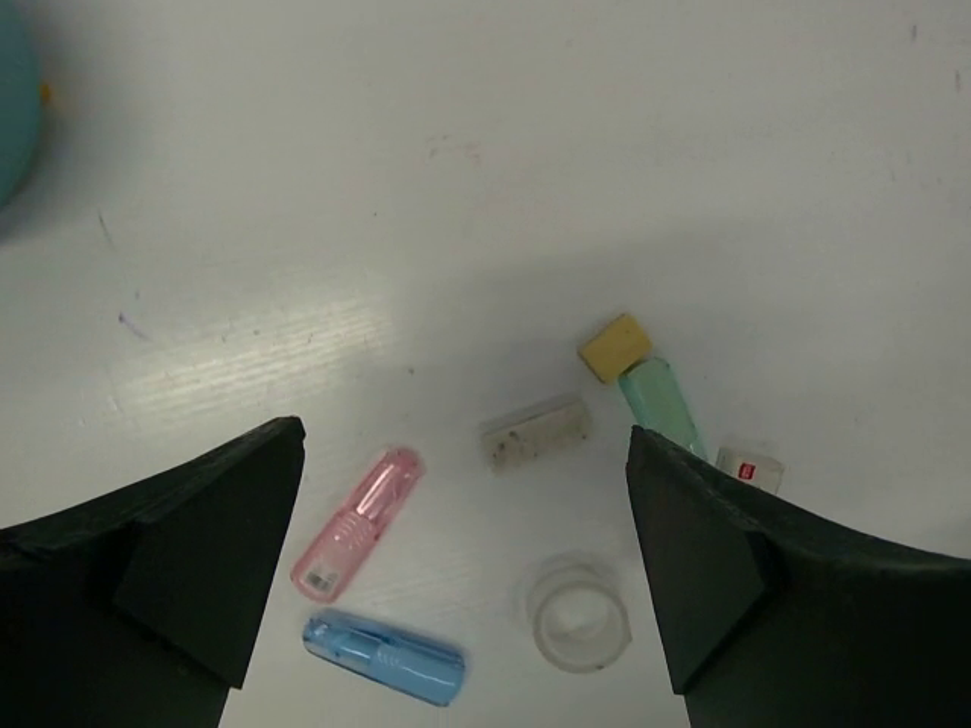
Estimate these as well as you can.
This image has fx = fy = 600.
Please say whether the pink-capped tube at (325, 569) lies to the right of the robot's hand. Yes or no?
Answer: No.
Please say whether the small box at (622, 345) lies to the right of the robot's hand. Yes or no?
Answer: Yes.
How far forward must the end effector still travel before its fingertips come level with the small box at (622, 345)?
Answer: 121 mm.
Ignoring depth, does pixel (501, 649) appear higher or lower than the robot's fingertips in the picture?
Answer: Lower.
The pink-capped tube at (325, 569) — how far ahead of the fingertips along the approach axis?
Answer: 27 mm.
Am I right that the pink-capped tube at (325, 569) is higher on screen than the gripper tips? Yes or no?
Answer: No.
